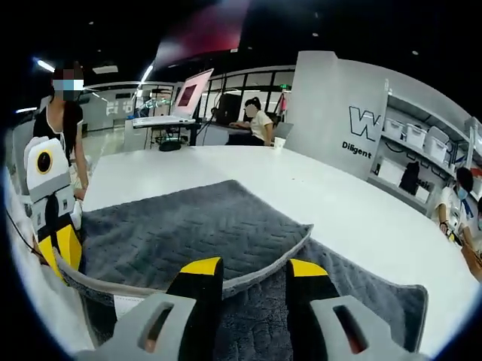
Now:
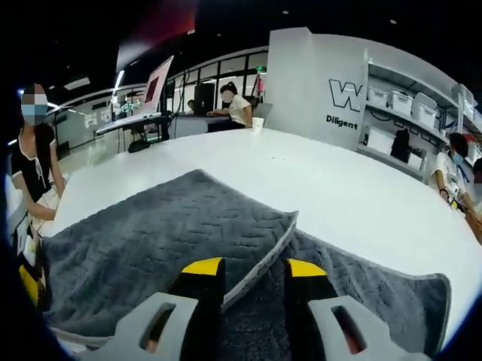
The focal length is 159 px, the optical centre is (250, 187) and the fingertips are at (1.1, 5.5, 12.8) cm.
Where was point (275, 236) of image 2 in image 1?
[295, 239]
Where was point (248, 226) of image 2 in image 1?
[275, 228]
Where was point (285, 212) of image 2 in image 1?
[302, 224]
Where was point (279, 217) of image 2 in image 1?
[297, 227]
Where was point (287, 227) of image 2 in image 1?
[304, 235]
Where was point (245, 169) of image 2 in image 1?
[270, 185]
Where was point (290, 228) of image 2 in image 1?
[307, 235]
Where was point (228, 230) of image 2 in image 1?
[261, 229]
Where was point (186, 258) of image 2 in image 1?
[232, 245]
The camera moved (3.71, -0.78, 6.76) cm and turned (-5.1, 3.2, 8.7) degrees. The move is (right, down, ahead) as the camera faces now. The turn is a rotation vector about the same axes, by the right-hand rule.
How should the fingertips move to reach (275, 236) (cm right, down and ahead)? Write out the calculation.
In image 1: (295, 239)
Lens distortion: small
Without the rotation = (295, 239) rotated by (5.1, -3.2, -8.7) degrees = (291, 217)
Shift in y = 217 - 236 = -19 px
Pixels from centre = 217 - 187 = 30 px
Depth = (focal length * move down - pixels from centre * move ahead) / shift = (159 * (-0.78) - 30 * 6.76) / (-19) = (-124.02 - 202.8) / (-19) = -326.82 / (-19) = 17.2 cm
Right of the camera ≈ 2.8 cm
Down from the camera ≈ 5.5 cm
Offset = (right, down, depth) - fingertips = (2.8, 5.5, 17.2) - (1.1, 5.5, 12.8) = (1.7, 0.0, 4.4) cm
Between the fingers? no
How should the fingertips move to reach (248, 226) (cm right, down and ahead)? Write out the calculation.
In image 1: (275, 228)
Lens distortion: too large to triangulate
Depth ≈ 18.5 cm
Right of the camera = (x - centre x) * depth / focal length = (248 - 250) * 18.5 / 159 = -0.2 cm
Down from the camera = (y - centre y) * depth / focal length = (226 - 187) * 18.5 / 159 = 4.5 cm
Offset = (right, down, depth) - fingertips = (-0.2, 4.5, 18.5) - (1.1, 5.5, 12.8) = (-1.3, -1.0, 5.7) cm
Between the fingers? no
